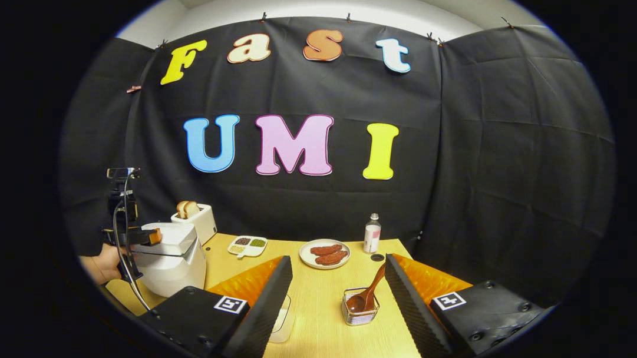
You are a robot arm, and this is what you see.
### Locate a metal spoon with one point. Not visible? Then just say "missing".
missing

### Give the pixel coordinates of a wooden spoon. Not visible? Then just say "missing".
(372, 288)

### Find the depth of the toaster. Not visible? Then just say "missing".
Estimated at 68.1 cm.

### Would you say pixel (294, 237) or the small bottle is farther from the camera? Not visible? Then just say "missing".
The farther one is pixel (294, 237).

